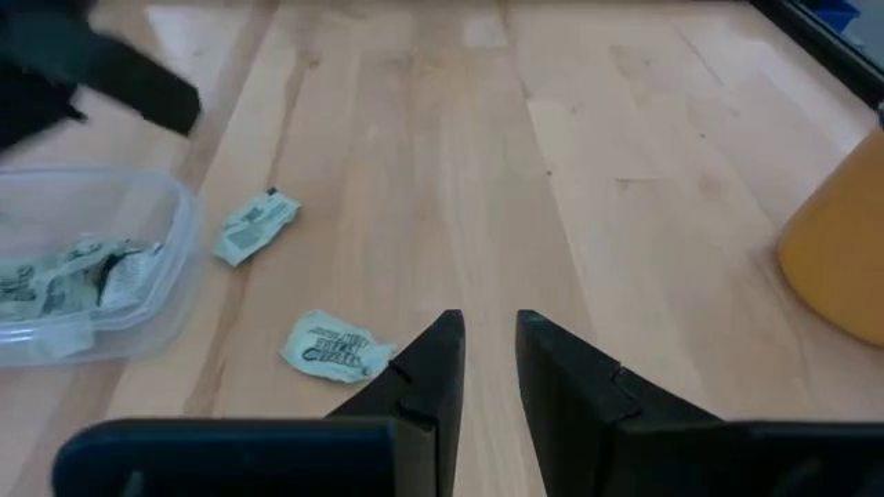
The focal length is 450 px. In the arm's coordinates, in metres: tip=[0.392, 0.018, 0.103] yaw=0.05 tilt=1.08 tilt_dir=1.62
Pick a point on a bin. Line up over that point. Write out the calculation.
Bin: at (169, 283)
Spot straight below the gripper: (465, 462)
Gap right in the image ≈ -0.159 m
Gap up in the image ≈ 0.086 m
Image right, in the arm's axes = (cos(yaw), sin(yaw)) = (cos(0.05), sin(0.05)) = (0.999, 0.050)
Image up, in the arm's axes = (-sin(yaw), cos(yaw)) = (-0.050, 0.999)
Move = gap right * image right + gap up * image up = -0.159 * (0.999, 0.050) + 0.086 * (-0.050, 0.999) = (-0.163, 0.078) m
Goal = tip + move = (0.392, 0.018) + (-0.163, 0.078) = (0.229, 0.096) m
Length of the move = sqrt((-0.163)^2 + 0.078^2) = 0.181 m
Lined up already (within 0.02 m)? 0.181 >= 0.02, so no
